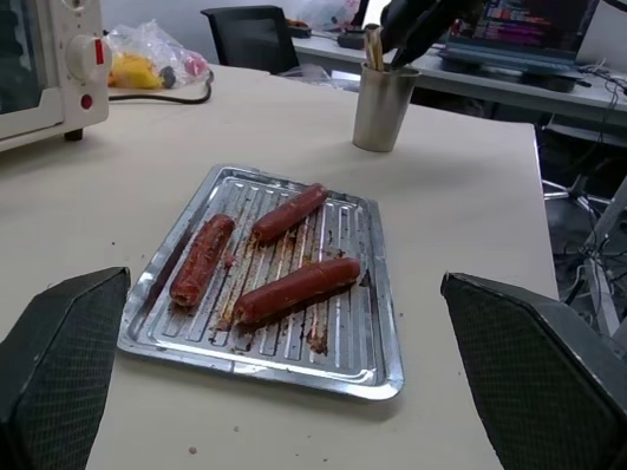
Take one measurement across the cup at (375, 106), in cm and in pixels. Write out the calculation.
Real span ≈ 5.3 cm
Edge pixels: (358, 104), (406, 111)
Span in pixels = √((406 - 358)² + (111 - 104)²) = 49 px
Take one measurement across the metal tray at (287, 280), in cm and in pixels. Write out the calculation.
Real span ≈ 14.4 cm
Edge pixels: (154, 254), (390, 301)
Span in pixels = √((390 - 154)² + (301 - 254)²) = 241 px
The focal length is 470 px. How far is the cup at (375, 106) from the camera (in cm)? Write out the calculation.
Depth = focal length × real span / span in pixels = 470 × 5.3 / 49 = 50.8 cm
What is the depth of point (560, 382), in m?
0.065
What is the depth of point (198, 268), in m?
0.269
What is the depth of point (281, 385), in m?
0.216
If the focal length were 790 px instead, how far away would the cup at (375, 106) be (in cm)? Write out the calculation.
Depth = focal length × real span / span in pixels = 790 × 5.3 / 49 = 85.4 cm
